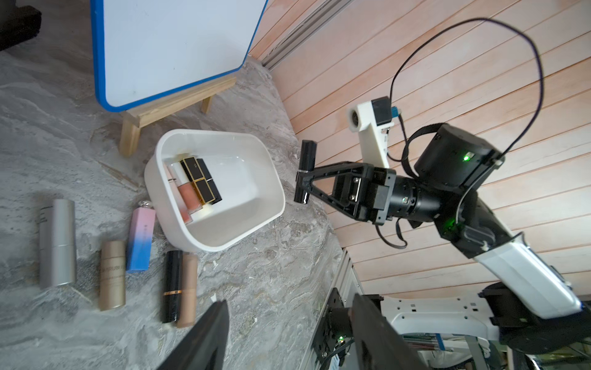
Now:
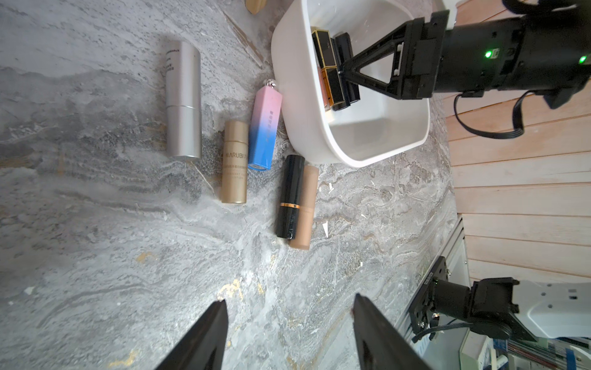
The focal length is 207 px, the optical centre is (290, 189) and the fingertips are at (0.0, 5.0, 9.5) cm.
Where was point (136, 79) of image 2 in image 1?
[8, 233]
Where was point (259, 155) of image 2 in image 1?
[134, 262]
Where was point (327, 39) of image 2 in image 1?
[194, 161]
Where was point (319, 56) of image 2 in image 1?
[188, 174]
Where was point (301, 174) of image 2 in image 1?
[180, 264]
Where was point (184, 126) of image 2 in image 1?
[57, 262]
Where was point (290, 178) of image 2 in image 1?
[170, 271]
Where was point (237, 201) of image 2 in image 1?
[116, 306]
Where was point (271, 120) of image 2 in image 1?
[145, 232]
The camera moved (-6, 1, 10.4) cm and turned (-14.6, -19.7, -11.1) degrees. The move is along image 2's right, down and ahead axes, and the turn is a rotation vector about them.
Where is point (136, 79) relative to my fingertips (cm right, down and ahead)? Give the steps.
Same point in image 1: (8, 233)
Lens distortion: small, but non-square pixels can throw off triangulation
Depth by eye ≈ 14.1 cm
Right of the camera ≈ -10.5 cm
Down from the camera ≈ -7.0 cm
From the fingertips = (right, down, depth) - fingertips = (-10.5, -7.0, 14.1) - (0.0, 5.0, 9.5) = (-10.5, -12.0, 4.6) cm
Would closing now pinch that exact spot? no
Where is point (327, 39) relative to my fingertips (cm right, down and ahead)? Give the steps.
Same point in image 1: (194, 161)
Lens distortion: small, but non-square pixels can throw off triangulation
Depth by eye ≈ 22.7 cm
Right of the camera ≈ 4.2 cm
Down from the camera ≈ -15.4 cm
From the fingertips = (right, down, depth) - fingertips = (4.2, -15.4, 22.7) - (0.0, 5.0, 9.5) = (4.2, -20.4, 13.2) cm
Would closing now pinch that exact spot? no
